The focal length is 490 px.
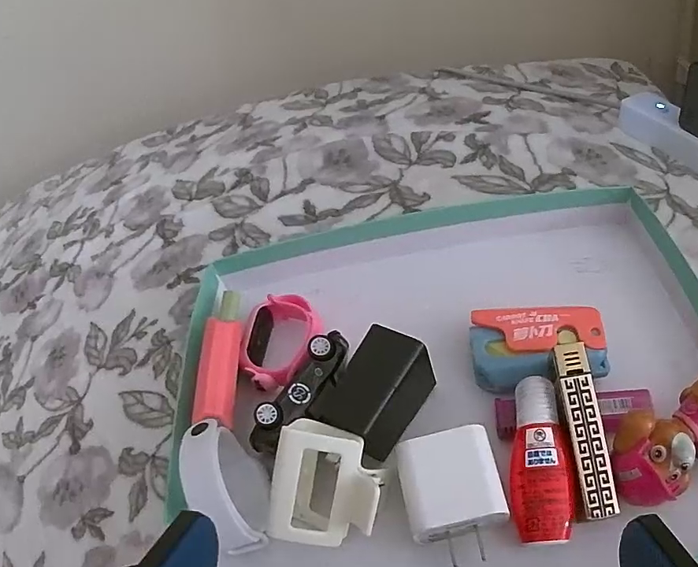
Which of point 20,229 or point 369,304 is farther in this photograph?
point 20,229

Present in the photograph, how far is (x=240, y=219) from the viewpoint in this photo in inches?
15.79

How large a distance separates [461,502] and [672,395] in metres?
0.13

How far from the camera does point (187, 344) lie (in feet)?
0.90

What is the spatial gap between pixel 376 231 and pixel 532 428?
0.548 feet

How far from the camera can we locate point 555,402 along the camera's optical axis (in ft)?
0.64

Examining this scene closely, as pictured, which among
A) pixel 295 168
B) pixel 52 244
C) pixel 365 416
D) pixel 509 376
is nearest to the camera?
pixel 365 416

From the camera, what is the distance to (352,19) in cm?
54.4

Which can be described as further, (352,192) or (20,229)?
(20,229)

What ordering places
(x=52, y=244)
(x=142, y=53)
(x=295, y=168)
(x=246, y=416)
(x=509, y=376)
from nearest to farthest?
(x=509, y=376) < (x=246, y=416) < (x=295, y=168) < (x=52, y=244) < (x=142, y=53)

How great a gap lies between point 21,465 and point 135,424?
4.70 inches

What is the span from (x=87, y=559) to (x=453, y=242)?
308mm

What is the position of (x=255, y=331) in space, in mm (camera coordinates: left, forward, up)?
(56, 287, -28)

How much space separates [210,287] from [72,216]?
1.154 ft

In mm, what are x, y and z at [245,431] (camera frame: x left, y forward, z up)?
(59, 258, -80)

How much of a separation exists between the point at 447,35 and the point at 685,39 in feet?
1.05

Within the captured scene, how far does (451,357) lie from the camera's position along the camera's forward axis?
0.842 ft

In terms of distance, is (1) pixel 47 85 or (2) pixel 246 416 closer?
(2) pixel 246 416

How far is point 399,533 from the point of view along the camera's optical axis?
0.20 m

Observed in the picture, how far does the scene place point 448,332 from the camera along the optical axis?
0.881ft

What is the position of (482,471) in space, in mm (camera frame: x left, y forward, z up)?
(-54, 183, -76)

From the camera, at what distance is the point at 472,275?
29.5cm

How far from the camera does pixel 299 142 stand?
47.8cm
